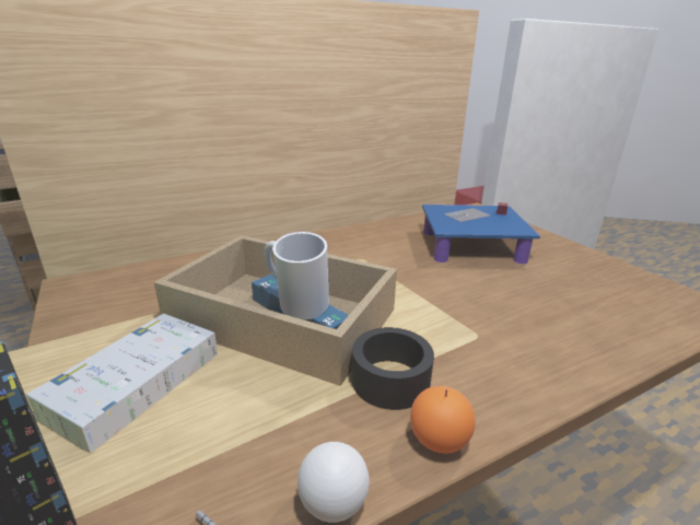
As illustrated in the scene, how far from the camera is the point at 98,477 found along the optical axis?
0.418 m

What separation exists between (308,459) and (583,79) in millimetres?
1940

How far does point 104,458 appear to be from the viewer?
437 mm

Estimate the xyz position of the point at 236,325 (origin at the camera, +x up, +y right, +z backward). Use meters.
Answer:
(-0.085, -0.152, -0.577)

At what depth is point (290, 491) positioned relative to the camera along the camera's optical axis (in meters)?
0.409

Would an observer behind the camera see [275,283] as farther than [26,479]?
Yes

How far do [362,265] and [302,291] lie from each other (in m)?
0.140

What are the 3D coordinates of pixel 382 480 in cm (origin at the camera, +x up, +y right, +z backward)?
(-21.4, 3.2, -42.1)

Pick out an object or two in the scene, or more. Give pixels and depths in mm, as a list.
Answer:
- card (467, 214): 934 mm
- ball (333, 481): 355 mm
- box (121, 381): 486 mm
- mug (300, 277): 559 mm

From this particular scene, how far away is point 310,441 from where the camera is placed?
0.462 metres

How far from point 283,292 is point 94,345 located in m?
0.281

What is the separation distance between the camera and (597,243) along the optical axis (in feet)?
8.307

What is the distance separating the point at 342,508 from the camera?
0.355 metres

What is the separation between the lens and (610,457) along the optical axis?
1174mm

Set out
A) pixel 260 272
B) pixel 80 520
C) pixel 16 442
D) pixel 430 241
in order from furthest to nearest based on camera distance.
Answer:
pixel 430 241 > pixel 260 272 > pixel 80 520 > pixel 16 442

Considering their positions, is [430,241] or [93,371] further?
[430,241]

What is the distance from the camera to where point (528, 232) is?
33.45 inches

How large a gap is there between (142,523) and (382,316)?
1.261 feet
